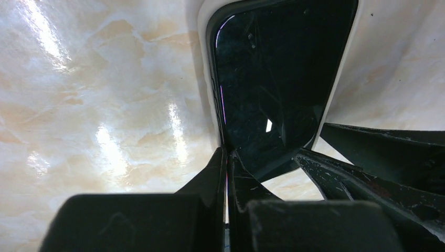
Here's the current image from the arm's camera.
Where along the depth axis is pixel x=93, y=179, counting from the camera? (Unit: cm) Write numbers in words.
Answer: sixteen centimetres
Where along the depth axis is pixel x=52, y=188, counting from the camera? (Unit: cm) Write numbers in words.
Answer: sixteen centimetres
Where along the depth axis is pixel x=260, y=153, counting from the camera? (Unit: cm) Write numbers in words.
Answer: sixteen centimetres
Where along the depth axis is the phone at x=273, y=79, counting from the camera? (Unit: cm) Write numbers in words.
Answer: twelve centimetres
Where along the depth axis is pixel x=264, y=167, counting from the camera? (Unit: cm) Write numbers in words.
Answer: seventeen centimetres
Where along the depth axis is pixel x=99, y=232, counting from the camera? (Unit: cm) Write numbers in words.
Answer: three centimetres
